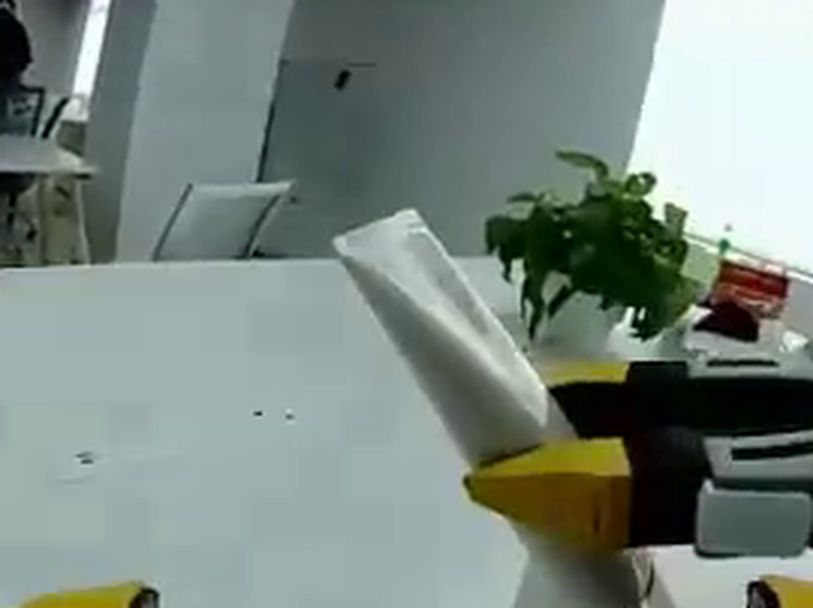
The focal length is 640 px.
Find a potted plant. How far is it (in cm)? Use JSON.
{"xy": [600, 257], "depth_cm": 101.0}
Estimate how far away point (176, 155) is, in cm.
266.2
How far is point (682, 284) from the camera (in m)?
1.085
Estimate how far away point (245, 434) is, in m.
0.598
